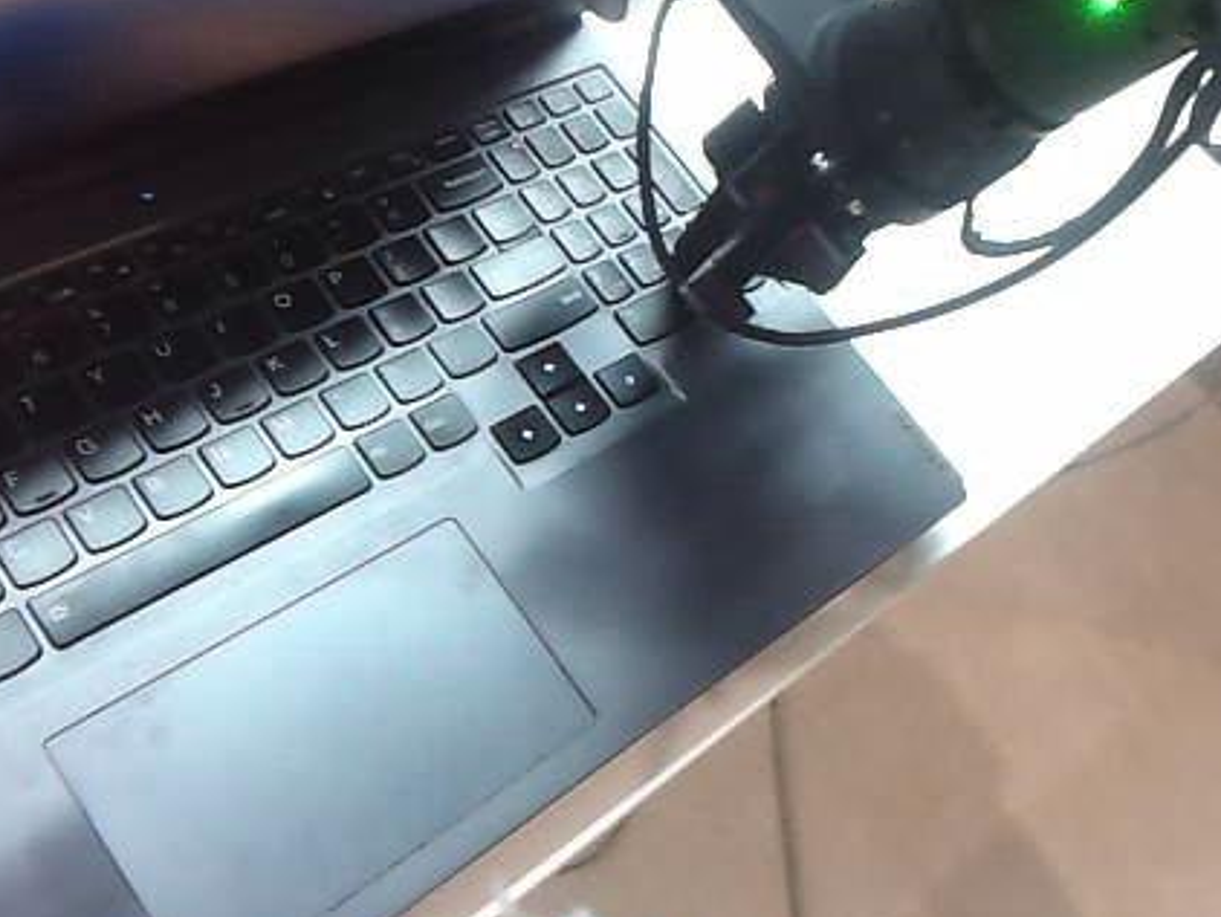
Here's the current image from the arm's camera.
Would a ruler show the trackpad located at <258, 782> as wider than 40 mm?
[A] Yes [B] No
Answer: A
